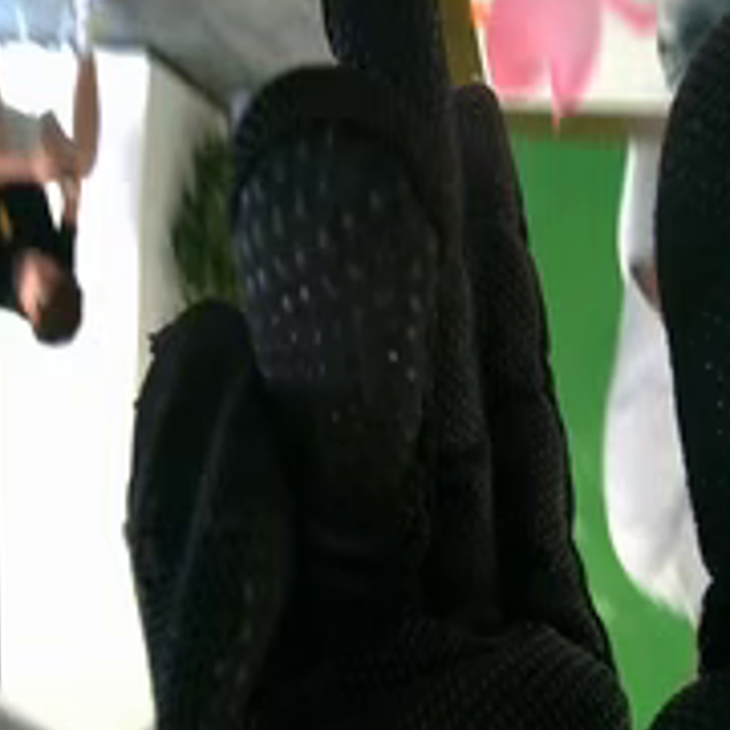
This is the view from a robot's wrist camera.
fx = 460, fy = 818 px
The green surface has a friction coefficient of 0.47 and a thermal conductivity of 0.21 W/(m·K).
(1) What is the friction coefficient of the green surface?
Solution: 0.47
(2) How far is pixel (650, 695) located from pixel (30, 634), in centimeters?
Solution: 294
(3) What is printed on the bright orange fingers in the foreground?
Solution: The fingers are black, not orange.
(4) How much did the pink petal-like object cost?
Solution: Can't tell from the photo.
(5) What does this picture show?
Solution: A blurry close-up of dark, textured, finger-like shapes in front of a green surface, with something pink at the top, some greenery, and an upside-down person in the background.
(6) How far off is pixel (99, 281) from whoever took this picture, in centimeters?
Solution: 259
